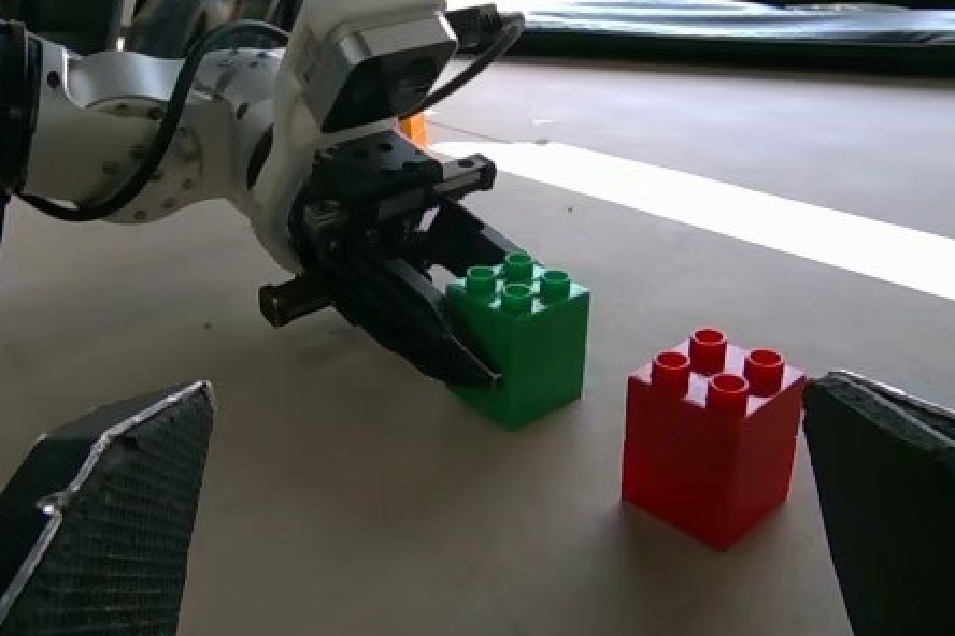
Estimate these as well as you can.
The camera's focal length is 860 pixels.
| more distant of the red cube at (715, 409) / the green cube at (519, 310) | the green cube |
| width of the red cube at (715, 409) | 4.1 cm |
